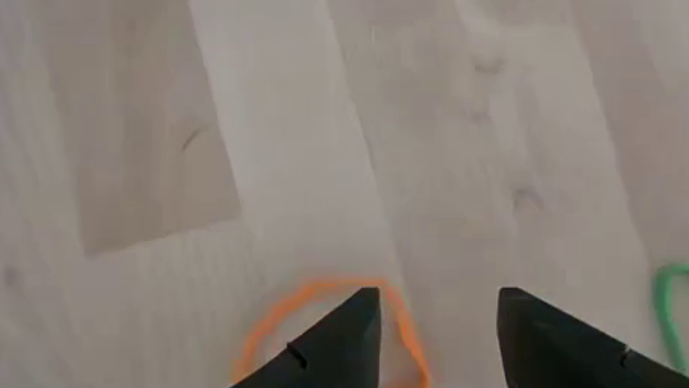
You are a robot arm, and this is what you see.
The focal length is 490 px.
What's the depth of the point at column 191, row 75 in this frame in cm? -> 17.2 centimetres
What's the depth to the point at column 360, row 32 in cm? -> 18.1 centimetres
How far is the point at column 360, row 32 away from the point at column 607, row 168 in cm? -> 10.6 centimetres
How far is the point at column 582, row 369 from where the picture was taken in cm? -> 6.5 centimetres
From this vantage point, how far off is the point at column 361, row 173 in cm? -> 17.2 centimetres
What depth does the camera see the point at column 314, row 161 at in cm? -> 17.1 centimetres
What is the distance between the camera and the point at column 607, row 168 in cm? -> 18.1 centimetres
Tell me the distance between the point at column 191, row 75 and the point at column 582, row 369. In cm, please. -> 15.1 centimetres
